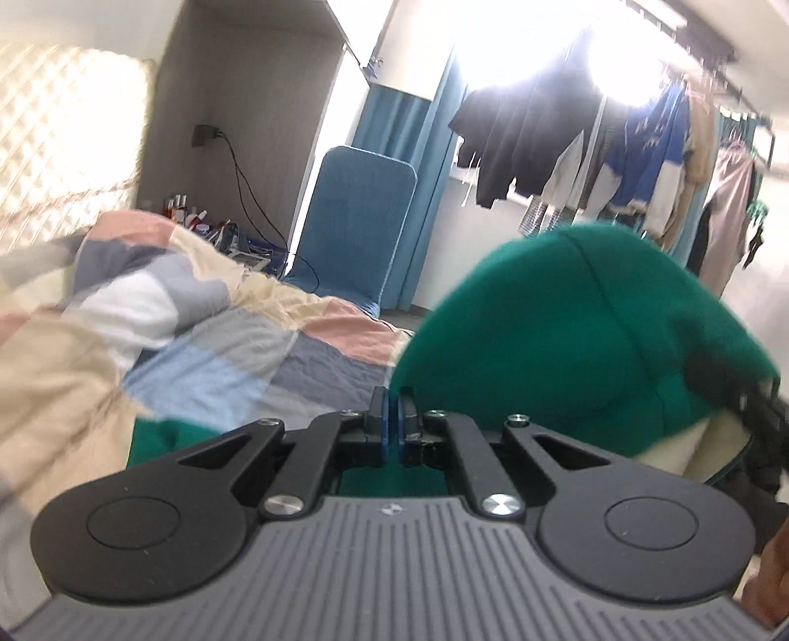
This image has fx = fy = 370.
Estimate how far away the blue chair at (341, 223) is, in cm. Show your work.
True span ~ 37.7 cm
Endpoints: (307, 212), (398, 242)
Apparent span = sqrt((398 - 307)**2 + (242 - 212)**2) = 96 px
Depth = focal length * true span / apparent span = 370 * 37.7 / 96 = 145.3 cm
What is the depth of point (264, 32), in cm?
104.1
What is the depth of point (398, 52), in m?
1.77
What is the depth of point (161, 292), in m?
0.51
